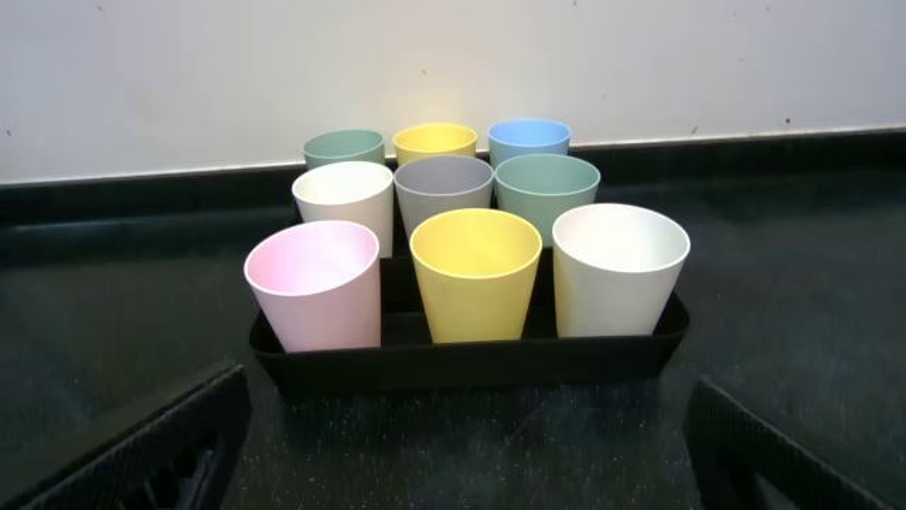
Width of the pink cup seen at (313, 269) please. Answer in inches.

Something like 2.6 inches.

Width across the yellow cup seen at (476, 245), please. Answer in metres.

Just about 0.065 metres.

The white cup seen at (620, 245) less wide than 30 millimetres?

nope

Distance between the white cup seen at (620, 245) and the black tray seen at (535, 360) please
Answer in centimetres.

About 9.3 centimetres, straight-line.

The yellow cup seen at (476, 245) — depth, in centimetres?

It's 29.9 centimetres away.

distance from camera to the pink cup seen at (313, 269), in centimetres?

The camera is 29.5 centimetres from the pink cup seen at (313, 269).

